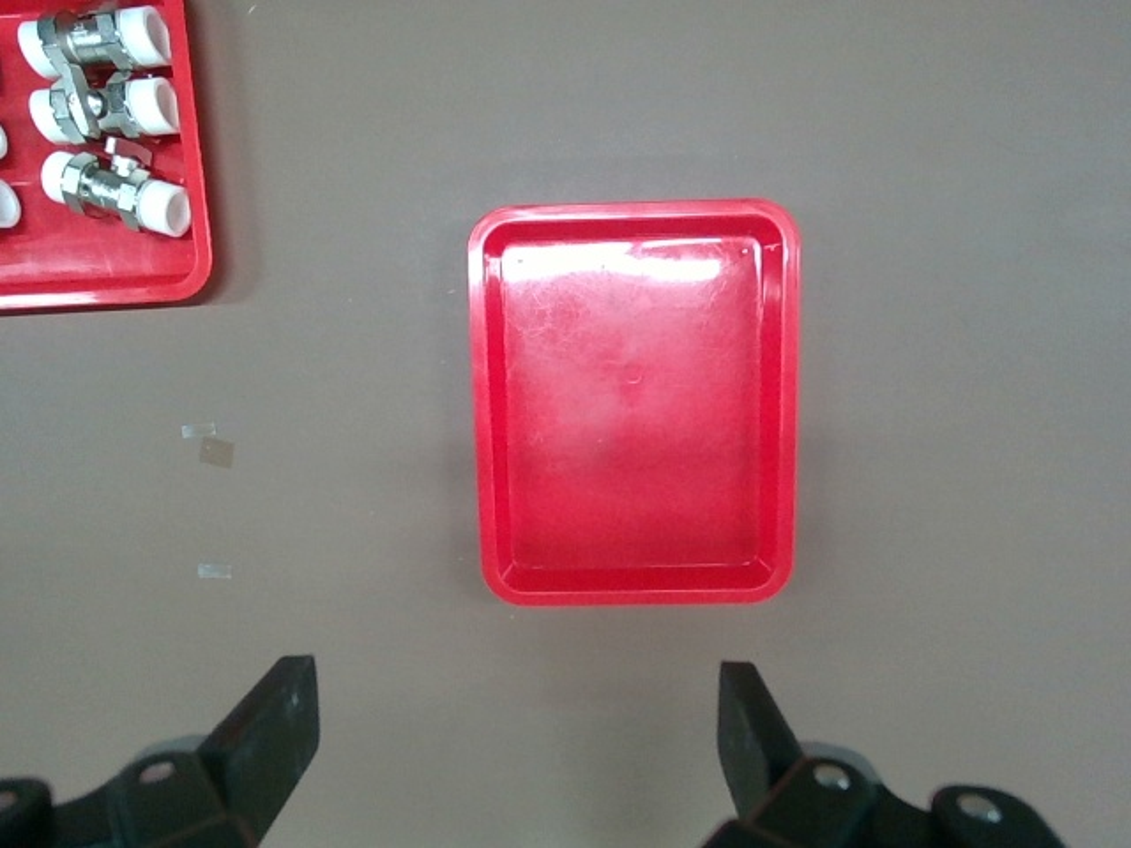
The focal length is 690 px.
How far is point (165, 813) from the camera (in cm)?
9.7
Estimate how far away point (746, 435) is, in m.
0.588
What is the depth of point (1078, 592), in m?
0.595
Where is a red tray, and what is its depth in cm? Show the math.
Position in the image: (635, 403)
Edges: (632, 203), (638, 602)
Apparent size = sqrt((638 - 632)**2 + (602 - 203)**2) = 399 px
True size ~ 32.8 cm
Depth = focal length * true size / apparent size = 690 * 32.8 / 399 = 56.7 cm
